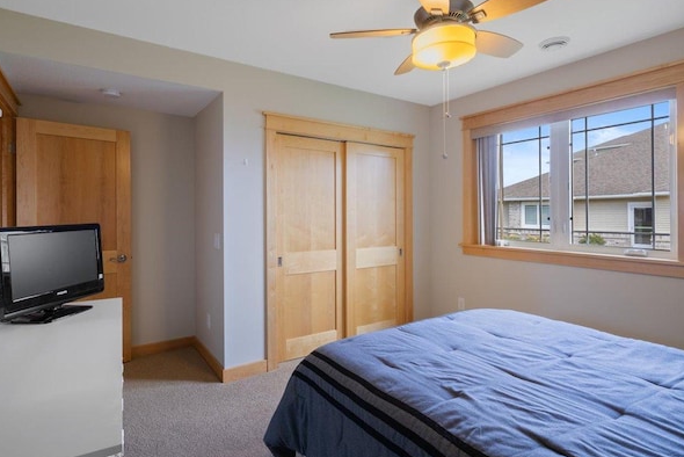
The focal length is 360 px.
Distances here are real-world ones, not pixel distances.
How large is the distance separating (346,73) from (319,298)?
209 centimetres

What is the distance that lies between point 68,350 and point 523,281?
132 inches

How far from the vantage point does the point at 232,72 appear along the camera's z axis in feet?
9.51

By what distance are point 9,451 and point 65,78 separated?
275cm

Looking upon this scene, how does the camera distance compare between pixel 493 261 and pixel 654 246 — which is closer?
pixel 654 246

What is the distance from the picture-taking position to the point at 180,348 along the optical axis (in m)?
3.63

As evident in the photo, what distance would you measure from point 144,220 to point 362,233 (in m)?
2.17

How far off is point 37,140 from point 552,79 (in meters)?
4.34

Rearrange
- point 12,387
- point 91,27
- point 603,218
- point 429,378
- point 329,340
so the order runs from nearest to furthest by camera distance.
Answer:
point 12,387
point 429,378
point 91,27
point 603,218
point 329,340

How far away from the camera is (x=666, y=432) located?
1135 mm

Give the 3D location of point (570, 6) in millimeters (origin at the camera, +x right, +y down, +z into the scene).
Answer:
(1383, -1343, 2159)

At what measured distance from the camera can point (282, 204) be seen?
320cm

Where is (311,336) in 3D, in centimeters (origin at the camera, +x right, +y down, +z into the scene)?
(-29, 103, 341)

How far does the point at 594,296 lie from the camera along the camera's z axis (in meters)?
2.89

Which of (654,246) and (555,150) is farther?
(555,150)

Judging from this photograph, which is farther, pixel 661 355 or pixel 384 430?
pixel 661 355

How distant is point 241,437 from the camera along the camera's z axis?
220 centimetres

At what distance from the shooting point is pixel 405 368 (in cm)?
156

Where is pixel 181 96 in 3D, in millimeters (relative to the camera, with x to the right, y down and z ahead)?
(-1371, -1123, 3006)

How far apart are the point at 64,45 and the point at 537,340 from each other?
3.38 m

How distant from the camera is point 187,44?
2.60 meters

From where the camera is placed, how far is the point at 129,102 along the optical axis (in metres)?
3.19

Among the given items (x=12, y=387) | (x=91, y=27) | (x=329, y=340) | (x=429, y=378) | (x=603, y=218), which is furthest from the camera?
(x=329, y=340)
